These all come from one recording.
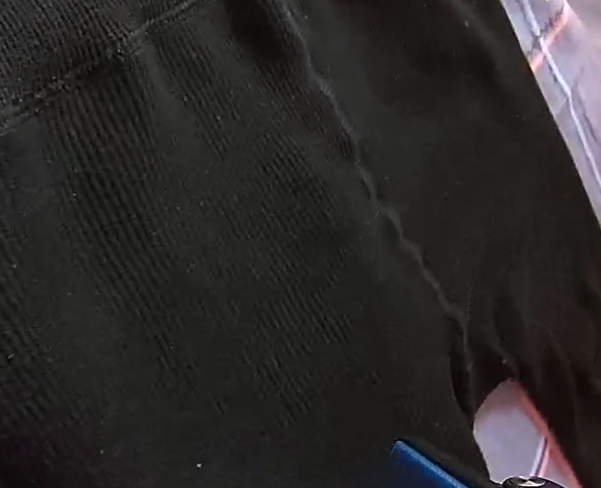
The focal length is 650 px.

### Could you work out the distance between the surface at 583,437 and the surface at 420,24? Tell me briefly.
Roughly 27.6 cm in a straight line.

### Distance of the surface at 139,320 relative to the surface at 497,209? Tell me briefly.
~20.3 cm

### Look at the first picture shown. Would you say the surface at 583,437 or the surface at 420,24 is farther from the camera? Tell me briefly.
Probably the surface at 583,437.

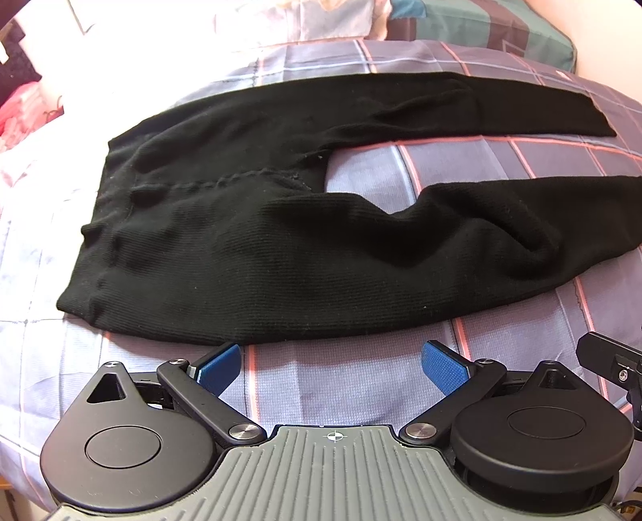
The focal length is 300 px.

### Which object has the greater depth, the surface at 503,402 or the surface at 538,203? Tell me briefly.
The surface at 538,203, I'd say.

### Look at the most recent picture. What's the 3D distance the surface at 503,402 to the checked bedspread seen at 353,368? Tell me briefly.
Estimated: 13.6 cm.

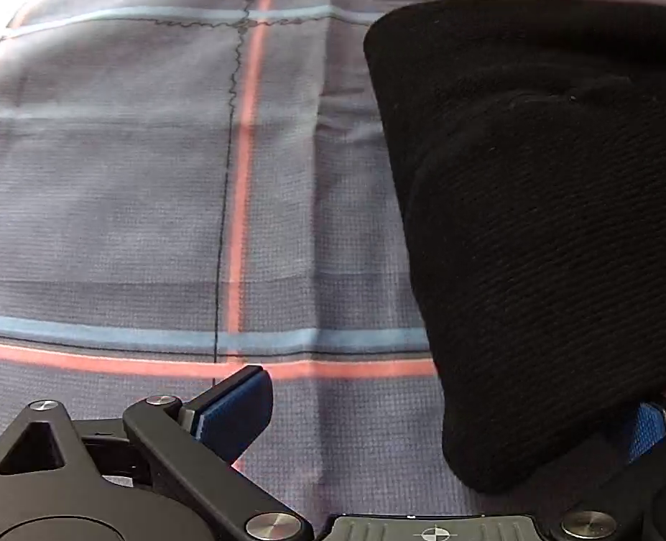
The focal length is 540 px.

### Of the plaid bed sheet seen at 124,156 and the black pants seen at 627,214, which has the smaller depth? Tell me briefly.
Pretty sure it's the black pants.

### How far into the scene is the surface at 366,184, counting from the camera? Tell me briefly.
Looks like 21.7 cm.

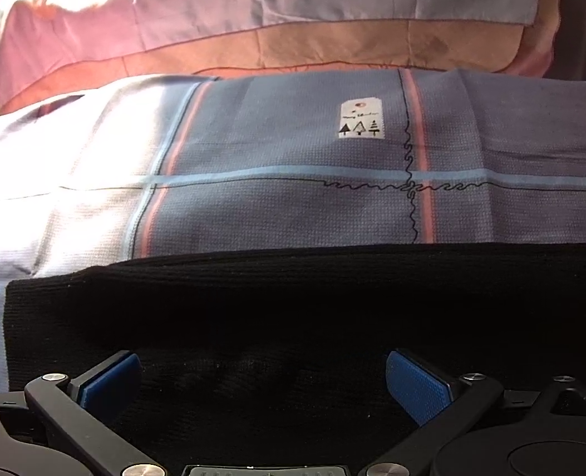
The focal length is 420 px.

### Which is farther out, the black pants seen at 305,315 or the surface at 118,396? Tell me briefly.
I think the black pants seen at 305,315.

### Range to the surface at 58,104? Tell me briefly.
Somewhere near 31.8 cm.

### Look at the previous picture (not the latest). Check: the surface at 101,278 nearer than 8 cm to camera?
no

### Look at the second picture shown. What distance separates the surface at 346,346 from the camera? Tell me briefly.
Approximately 20.1 cm.

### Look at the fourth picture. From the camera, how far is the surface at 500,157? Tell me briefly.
Close to 21.5 cm.

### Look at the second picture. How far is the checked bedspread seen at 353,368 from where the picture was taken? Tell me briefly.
Depth: 19.5 cm.

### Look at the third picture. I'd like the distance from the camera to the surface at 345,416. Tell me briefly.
It's roughly 17.5 cm from the lens.

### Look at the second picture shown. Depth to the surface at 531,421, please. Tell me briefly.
The depth is 5.4 cm.

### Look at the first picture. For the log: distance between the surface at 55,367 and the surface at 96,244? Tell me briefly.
Approximately 3.3 cm.

